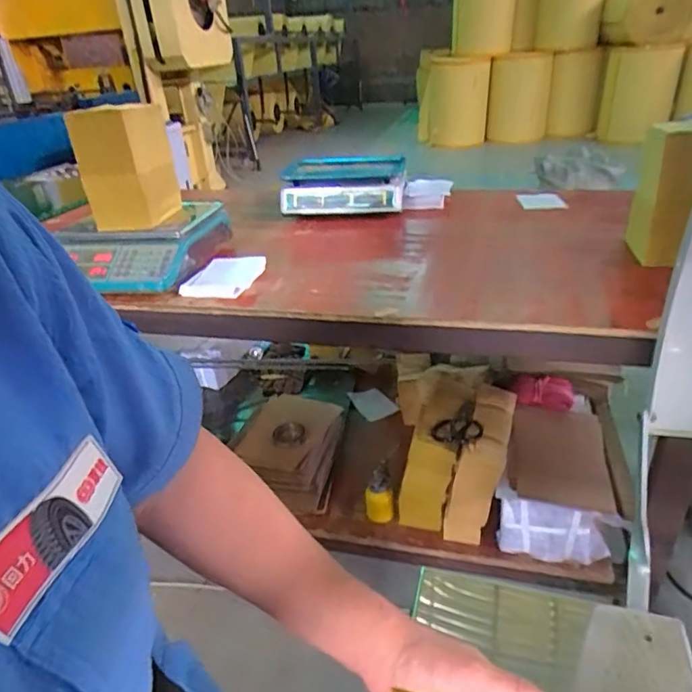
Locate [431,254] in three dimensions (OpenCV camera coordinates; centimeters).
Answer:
(18.3, -19.5, 110.6)

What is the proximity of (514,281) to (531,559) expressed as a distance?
21.40 inches

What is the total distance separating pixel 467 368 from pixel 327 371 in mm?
516

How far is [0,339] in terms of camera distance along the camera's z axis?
0.197 m

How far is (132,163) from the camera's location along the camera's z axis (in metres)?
0.938

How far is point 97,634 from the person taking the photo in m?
0.194

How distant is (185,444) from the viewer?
365 millimetres

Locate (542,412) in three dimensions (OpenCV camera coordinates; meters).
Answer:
(0.427, 0.145, 1.129)

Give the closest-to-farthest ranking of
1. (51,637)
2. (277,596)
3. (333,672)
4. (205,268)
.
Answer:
(51,637)
(277,596)
(205,268)
(333,672)

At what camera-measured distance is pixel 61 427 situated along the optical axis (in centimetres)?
20.9

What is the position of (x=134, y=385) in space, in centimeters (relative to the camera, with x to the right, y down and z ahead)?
(-12.8, 2.4, 31.3)

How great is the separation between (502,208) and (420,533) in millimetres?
855

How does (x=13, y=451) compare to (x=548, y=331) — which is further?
(x=548, y=331)

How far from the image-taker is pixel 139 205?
3.182 feet

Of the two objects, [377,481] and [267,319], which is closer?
[267,319]

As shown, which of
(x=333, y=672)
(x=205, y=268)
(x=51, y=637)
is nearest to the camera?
(x=51, y=637)

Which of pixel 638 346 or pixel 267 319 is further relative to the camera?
pixel 267 319

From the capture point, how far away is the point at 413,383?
4.376ft

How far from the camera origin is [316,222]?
1276 millimetres

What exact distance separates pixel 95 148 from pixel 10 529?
931 millimetres

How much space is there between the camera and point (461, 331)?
31.28 inches

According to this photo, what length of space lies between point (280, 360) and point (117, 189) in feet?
2.544

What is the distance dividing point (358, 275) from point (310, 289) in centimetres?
10.3
